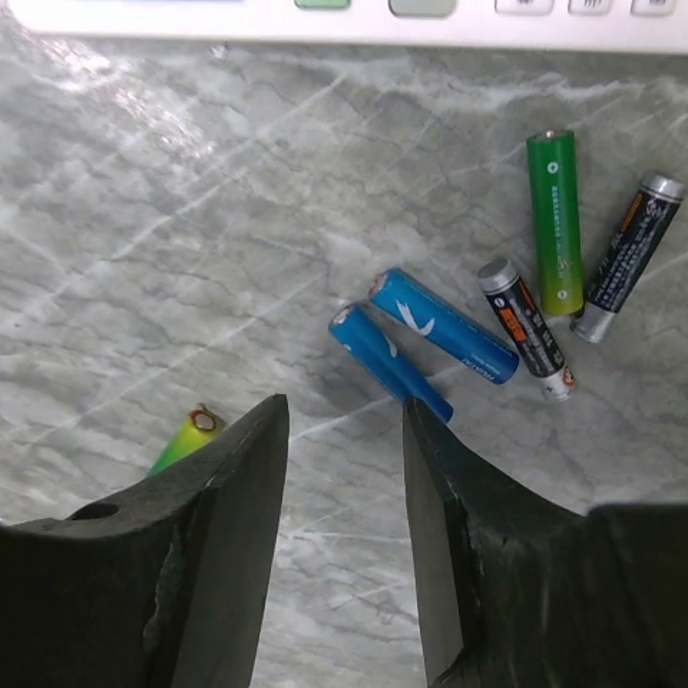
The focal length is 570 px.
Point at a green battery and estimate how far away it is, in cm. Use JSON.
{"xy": [549, 149], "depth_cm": 12.1}
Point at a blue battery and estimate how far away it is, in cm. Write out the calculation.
Location: (397, 293)
Endpoints: (377, 279), (512, 373)
Apparent span = √((512 − 377)² + (373 − 279)²) = 165 px
Real span ≈ 4.3 cm
Distance = focal length × real span / apparent span = 570 × 4.3 / 165 = 14.9 cm
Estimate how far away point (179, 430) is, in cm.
16.9
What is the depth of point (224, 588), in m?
0.087
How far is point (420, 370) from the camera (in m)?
0.161
